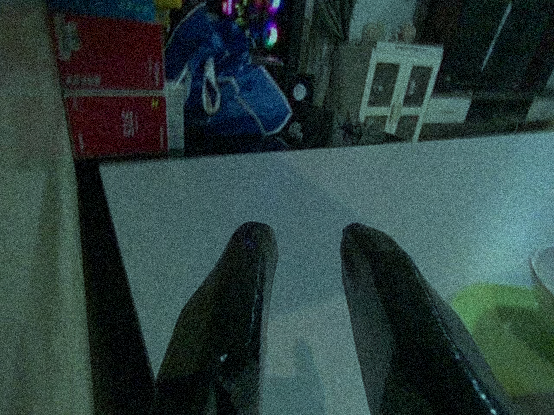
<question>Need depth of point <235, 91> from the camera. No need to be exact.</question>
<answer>Around 71 cm</answer>
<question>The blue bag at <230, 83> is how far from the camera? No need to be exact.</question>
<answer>Around 70 cm</answer>
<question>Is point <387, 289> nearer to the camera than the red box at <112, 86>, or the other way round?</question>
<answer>Point <387, 289></answer>
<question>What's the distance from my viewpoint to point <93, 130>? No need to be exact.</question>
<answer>Around 55 cm</answer>
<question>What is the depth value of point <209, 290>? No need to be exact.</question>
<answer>Around 7 cm</answer>
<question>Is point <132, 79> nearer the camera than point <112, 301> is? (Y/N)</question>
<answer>N</answer>
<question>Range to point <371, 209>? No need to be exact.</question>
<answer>Around 50 cm</answer>
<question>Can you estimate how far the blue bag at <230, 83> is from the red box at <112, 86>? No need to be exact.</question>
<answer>Around 23 cm</answer>
